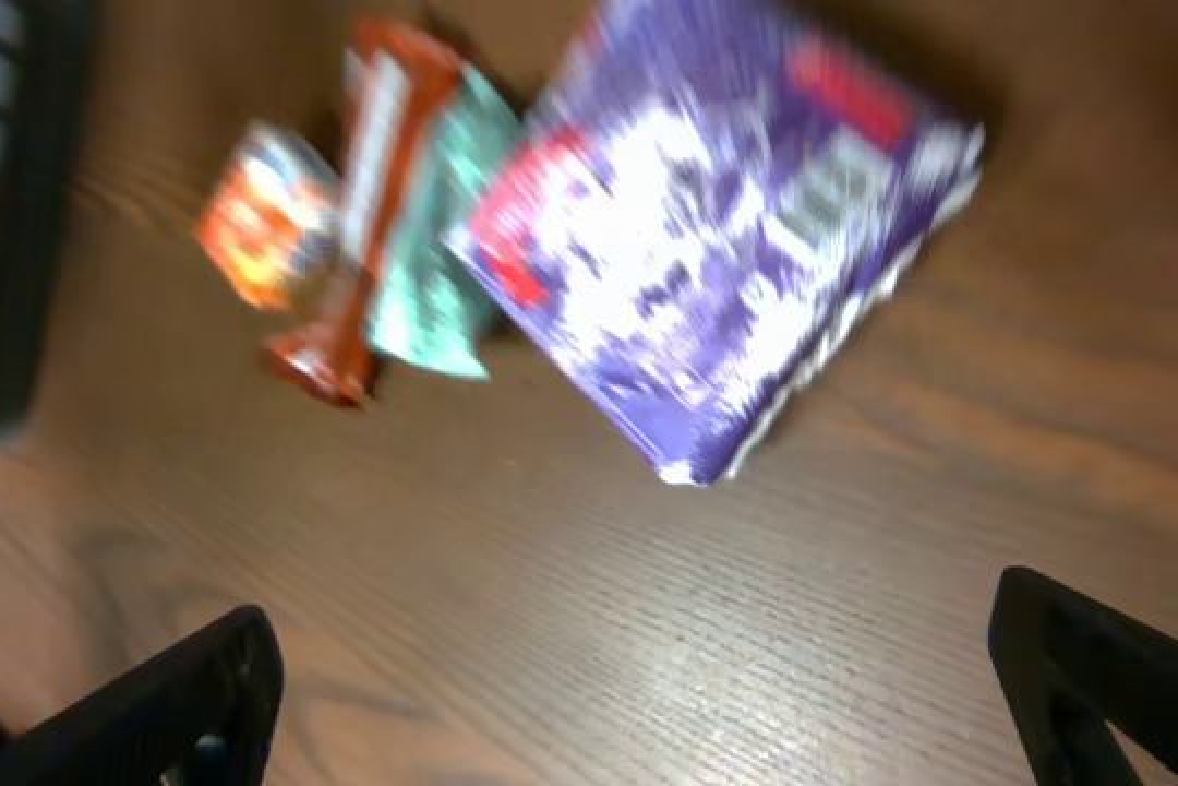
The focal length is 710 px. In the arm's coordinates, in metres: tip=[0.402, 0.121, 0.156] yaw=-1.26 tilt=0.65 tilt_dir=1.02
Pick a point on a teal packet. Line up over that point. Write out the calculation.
Teal packet: pixel (433, 308)
Where the gripper would land: (829, 515)
Gap right in the picture ≈ -0.141 m
Gap up in the picture ≈ 0.076 m
Picture right, in the arm's axes = (cos(yaw), sin(yaw)) = (cos(-1.26), sin(-1.26)) = (0.306, -0.952)
Picture up, in the arm's axes = (-sin(yaw), cos(yaw)) = (0.952, 0.306)
Move = gap right × picture right + gap up × picture up = -0.141 × (0.306, -0.952) + 0.076 × (0.952, 0.306) = (0.029, 0.157) m
Goal = tip + move = (0.402, 0.121) + (0.029, 0.157) = (0.431, 0.278) m
Length of the move = √(0.029² + 0.157²) = 0.160 m
Lined up to begin with (within 0.02 m)? 0.160 ≥ 0.02, so no
